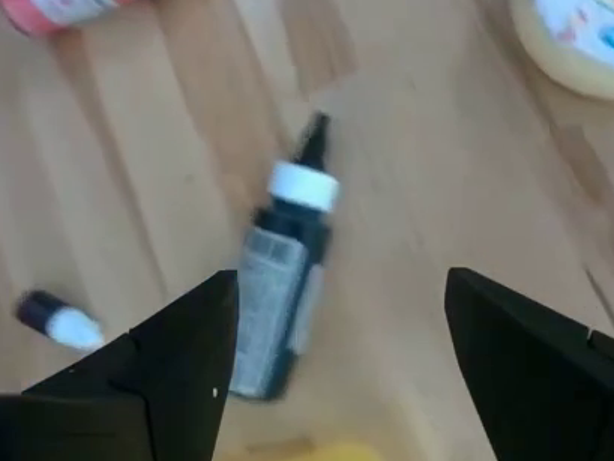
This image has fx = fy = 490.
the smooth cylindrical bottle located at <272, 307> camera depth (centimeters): 19.1
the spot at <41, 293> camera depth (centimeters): 25.3
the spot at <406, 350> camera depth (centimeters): 21.0
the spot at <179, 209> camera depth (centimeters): 24.2
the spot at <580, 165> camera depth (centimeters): 19.2
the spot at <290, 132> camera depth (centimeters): 22.7
